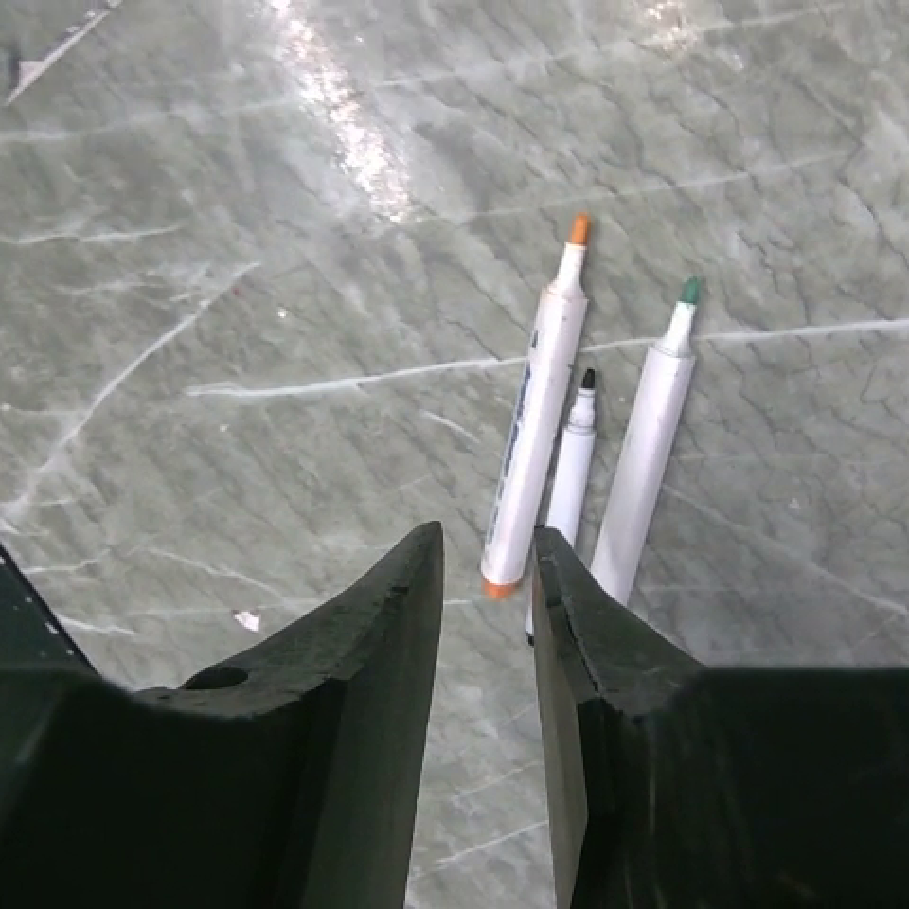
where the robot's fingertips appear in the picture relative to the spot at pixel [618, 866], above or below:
Above.
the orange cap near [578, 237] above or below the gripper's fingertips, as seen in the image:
Above.
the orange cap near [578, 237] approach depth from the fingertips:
9 centimeters.
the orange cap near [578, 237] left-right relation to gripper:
Right.
